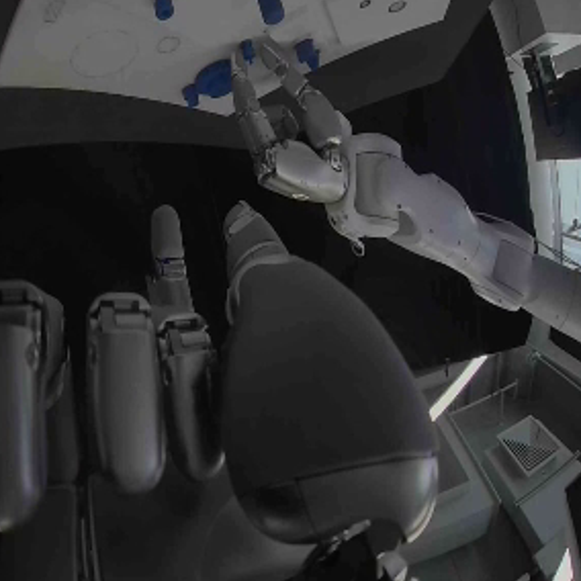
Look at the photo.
- closest to lens, the surface at x=7, y=105 or the surface at x=140, y=121: surface at x=7, y=105
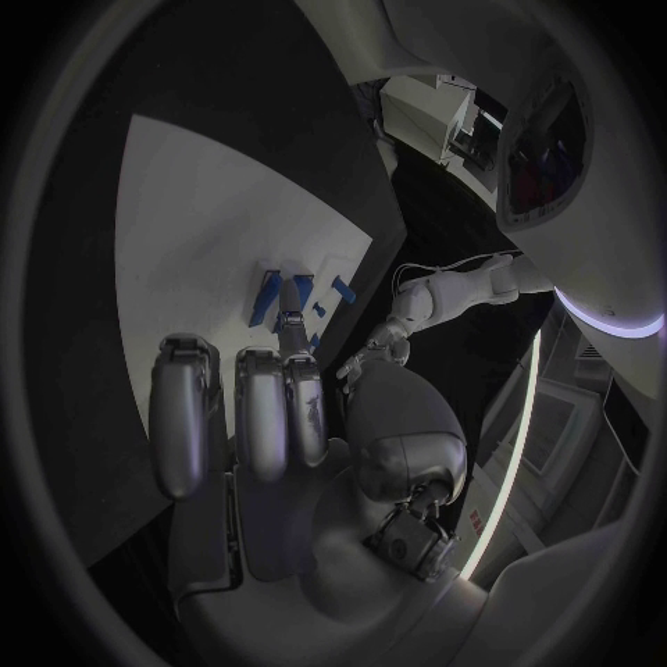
- closest to lens, the surface at x=355, y=168 or the blue block located at x=271, y=295: blue block located at x=271, y=295
